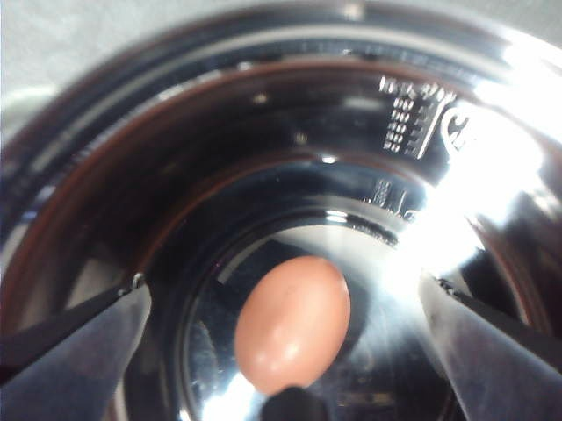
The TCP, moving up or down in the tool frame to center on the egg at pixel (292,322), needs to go 20 millimetres down.
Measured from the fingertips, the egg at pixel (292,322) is 22 millimetres away.
